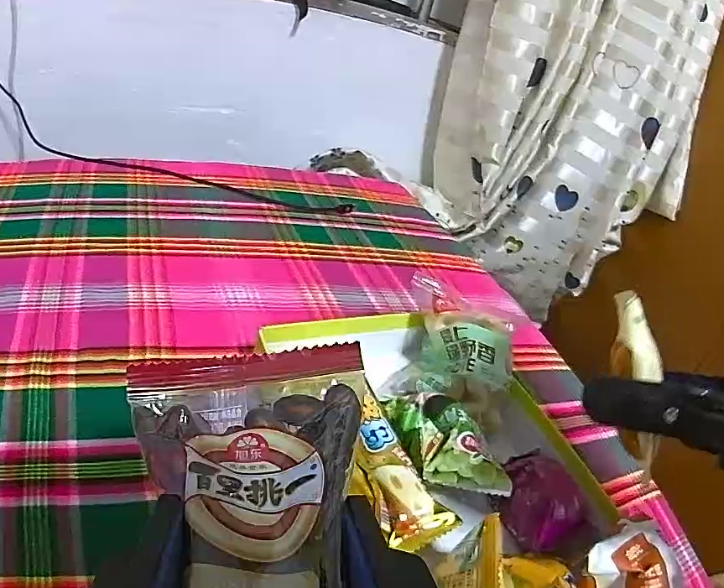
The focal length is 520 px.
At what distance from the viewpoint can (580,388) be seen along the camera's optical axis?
1.348ft

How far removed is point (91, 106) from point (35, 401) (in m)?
0.572

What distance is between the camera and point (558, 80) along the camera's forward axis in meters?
0.757

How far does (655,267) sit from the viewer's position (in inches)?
36.90

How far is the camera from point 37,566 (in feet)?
0.524

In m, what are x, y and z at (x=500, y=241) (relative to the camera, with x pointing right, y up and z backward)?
(0.263, 0.104, -0.953)

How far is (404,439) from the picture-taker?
0.857 ft

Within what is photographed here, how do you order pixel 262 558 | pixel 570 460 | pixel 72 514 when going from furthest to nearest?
pixel 570 460 > pixel 72 514 > pixel 262 558

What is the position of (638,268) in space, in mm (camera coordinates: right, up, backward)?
(581, 73, -971)

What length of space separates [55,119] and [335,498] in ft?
2.417

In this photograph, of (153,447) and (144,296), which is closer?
(153,447)

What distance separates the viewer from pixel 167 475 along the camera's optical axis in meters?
0.121

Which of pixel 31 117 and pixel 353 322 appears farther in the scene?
pixel 31 117

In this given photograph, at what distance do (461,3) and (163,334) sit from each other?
2.629 feet

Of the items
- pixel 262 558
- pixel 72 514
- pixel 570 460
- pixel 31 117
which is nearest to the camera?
pixel 262 558

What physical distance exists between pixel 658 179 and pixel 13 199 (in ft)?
3.464

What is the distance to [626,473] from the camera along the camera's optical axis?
33.8 centimetres

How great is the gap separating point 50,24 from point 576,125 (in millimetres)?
827

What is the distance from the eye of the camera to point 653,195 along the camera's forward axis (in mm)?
919

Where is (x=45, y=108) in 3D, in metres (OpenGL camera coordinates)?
(-0.434, 0.290, -0.612)

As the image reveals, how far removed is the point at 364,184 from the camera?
25.14 inches

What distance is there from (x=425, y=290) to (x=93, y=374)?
207 millimetres

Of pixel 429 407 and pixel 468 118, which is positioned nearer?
pixel 429 407
